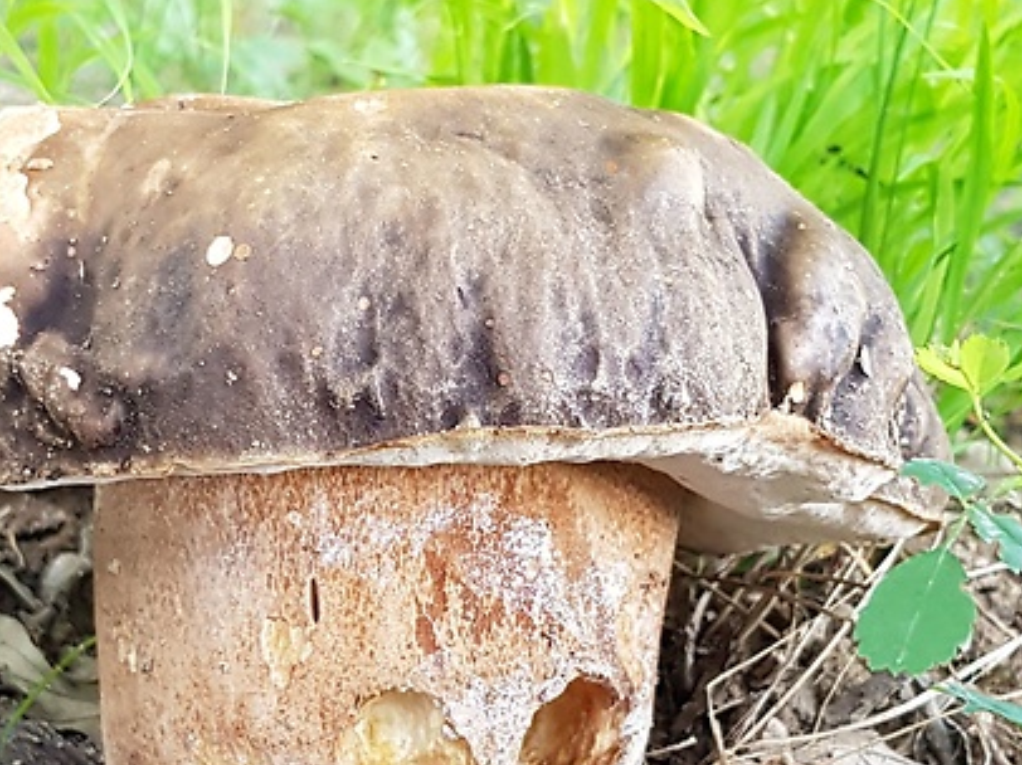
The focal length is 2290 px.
The physical width of the clover-like leaf at x=917, y=615 comes out to 18 millimeters.
The segment joining the mushroom stem at x=378, y=675 and the clover-like leaf at x=917, y=615 has a length of 83 millimeters.
The range from the camera to the clover-like leaf at x=917, y=615 is 299 millimeters.
